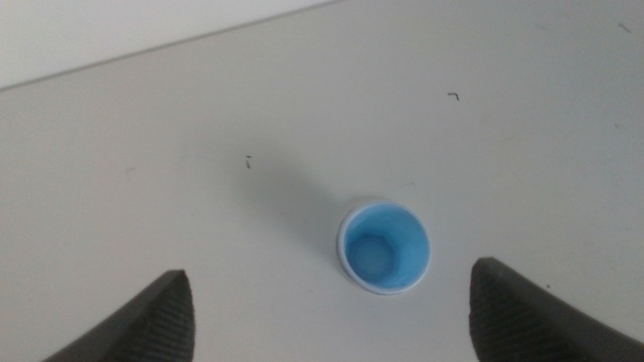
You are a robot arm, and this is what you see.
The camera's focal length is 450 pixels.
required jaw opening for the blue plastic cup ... 84 millimetres
